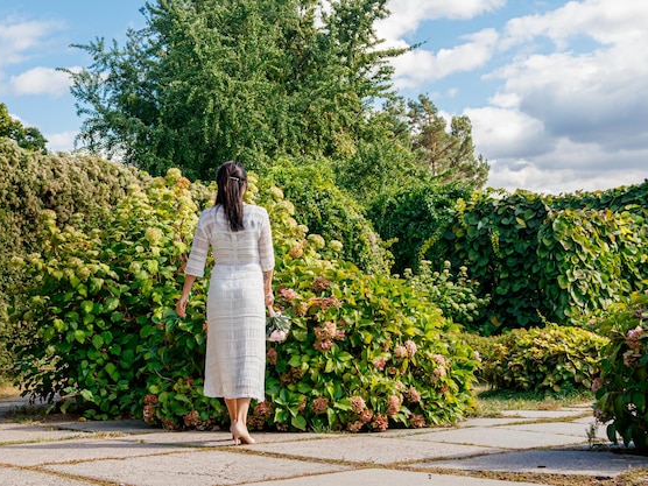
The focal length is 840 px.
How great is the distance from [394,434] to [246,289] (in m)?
1.42

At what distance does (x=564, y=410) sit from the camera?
721cm

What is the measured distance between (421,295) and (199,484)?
3.18 meters

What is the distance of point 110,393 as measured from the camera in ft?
21.2

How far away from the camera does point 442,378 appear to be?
6.13 meters

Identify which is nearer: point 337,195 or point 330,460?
point 330,460

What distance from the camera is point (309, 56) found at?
23.3m

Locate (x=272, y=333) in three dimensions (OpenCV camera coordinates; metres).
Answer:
(-0.34, 0.60, 5.50)

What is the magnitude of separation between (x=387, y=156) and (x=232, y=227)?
13780 millimetres

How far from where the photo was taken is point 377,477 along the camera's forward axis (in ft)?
12.8

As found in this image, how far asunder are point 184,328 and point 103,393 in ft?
3.32

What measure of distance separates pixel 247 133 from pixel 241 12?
13.0 feet

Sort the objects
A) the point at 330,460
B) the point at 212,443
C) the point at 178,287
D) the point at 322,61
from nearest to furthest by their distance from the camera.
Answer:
the point at 330,460, the point at 212,443, the point at 178,287, the point at 322,61

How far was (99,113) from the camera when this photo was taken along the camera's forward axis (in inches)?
787

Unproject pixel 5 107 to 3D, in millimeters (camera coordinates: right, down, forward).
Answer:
(-10618, -4504, 27791)

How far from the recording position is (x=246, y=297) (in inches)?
209

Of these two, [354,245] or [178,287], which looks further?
[354,245]

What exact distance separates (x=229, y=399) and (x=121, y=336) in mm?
1624

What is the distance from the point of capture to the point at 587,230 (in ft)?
36.2

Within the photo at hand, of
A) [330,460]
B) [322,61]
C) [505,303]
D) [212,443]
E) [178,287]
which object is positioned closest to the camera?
[330,460]

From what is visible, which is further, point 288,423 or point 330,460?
point 288,423

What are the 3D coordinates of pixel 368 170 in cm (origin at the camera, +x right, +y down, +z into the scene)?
(101, -163, 1892)

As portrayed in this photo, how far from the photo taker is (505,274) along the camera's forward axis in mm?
11524
